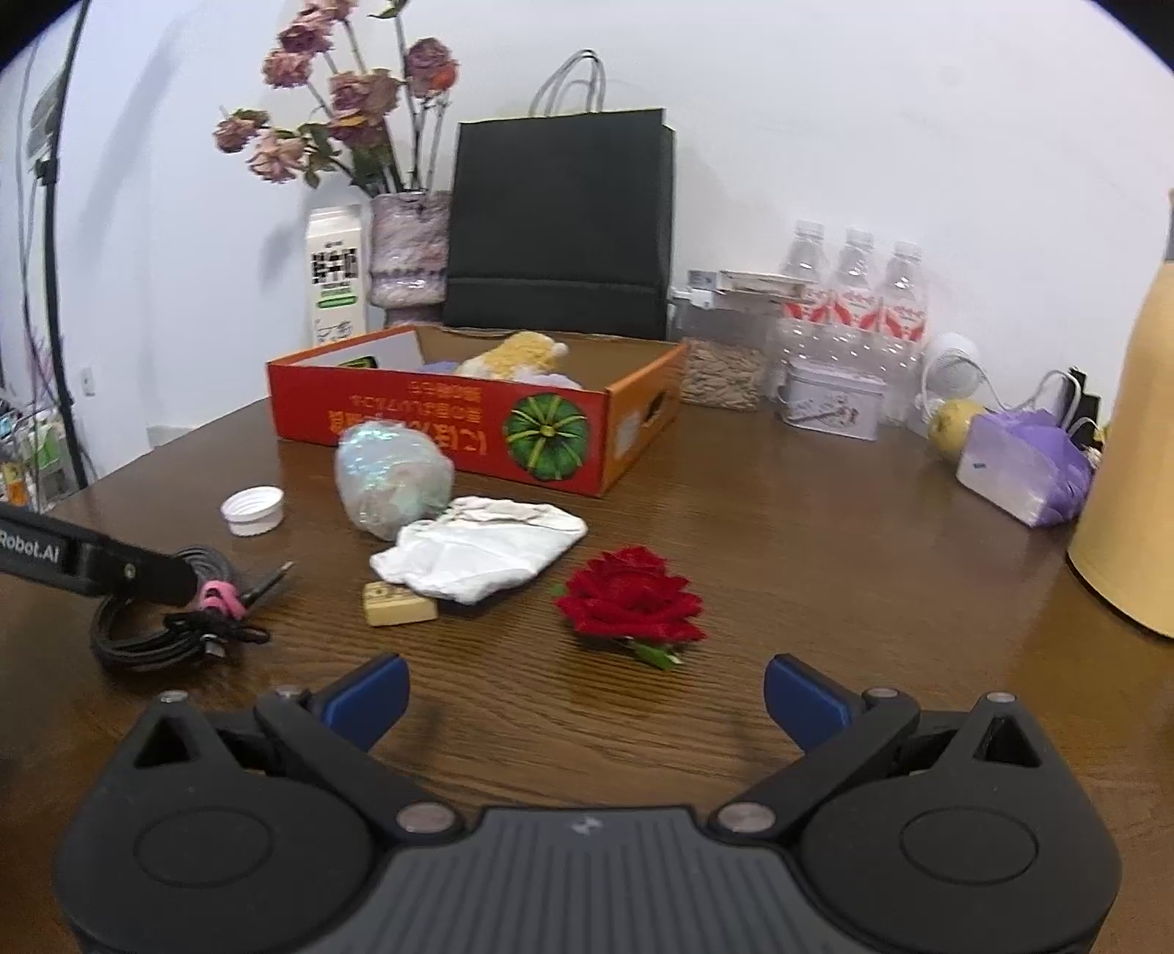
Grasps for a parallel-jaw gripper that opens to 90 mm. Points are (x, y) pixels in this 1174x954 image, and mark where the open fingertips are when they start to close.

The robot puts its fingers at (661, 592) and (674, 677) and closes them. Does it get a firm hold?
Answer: Yes

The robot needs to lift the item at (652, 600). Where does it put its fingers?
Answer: [[540, 618], [714, 629]]

